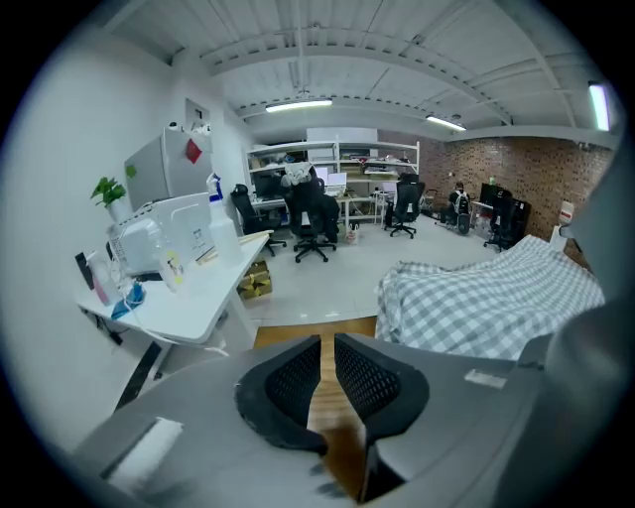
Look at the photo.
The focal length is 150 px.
From the camera's point of view, which is nearer: pixel 450,188 or pixel 374,249? -> pixel 374,249
i need the depth for pixel 315,183
(Unit: m) Roughly is fine. -> 1.5m
am i right that pixel 365,293 is further from camera than pixel 441,206 -> no
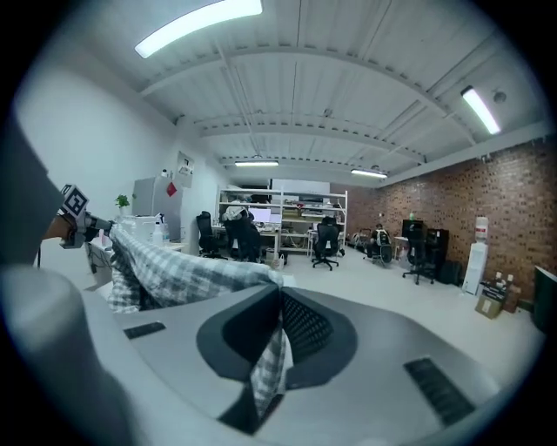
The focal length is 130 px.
From the camera's point of view, which is nearer: pixel 244,237 or pixel 381,250? -> pixel 244,237
i need the depth for pixel 234,192
(Unit: m) Roughly is fine. -> 4.0m
am i right that pixel 329,281 is further from camera than pixel 316,268 -> no
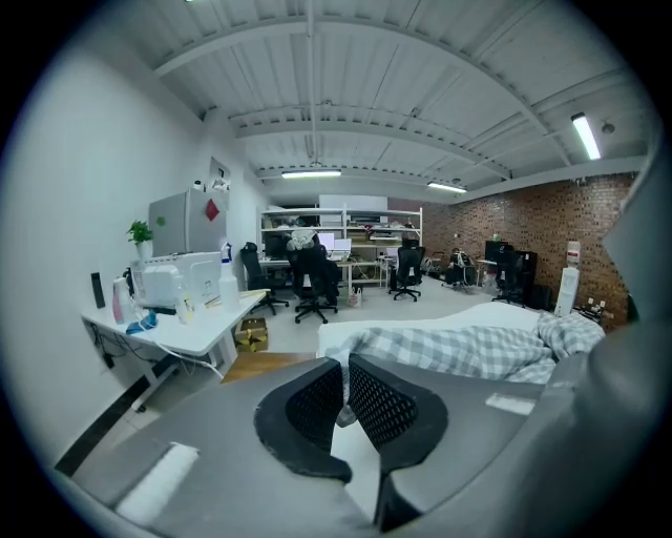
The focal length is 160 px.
From the camera's point of view, which is nearer: pixel 206,287 or pixel 386,277? -> pixel 206,287
i need the depth for pixel 420,139
(Unit: m) Roughly is fine. -> 1.9m
am i right that pixel 425,135 is further from camera than pixel 214,158 -> yes
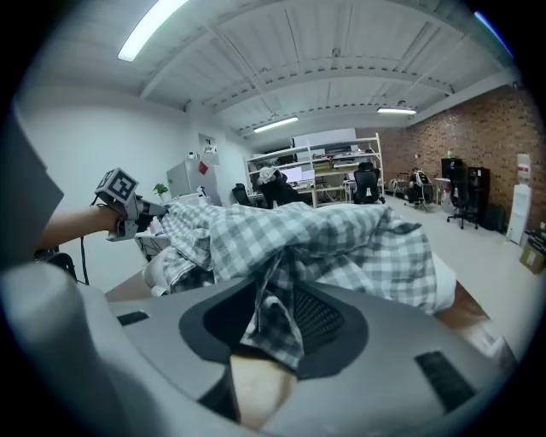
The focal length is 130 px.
From the camera's point of view, which is nearer: pixel 176,166 or pixel 335,160? -> pixel 176,166
i need the depth for pixel 362,171
(Unit: m) Roughly is fine. -> 2.1m
am i right that pixel 340,181 is further from camera than pixel 287,201 -> yes
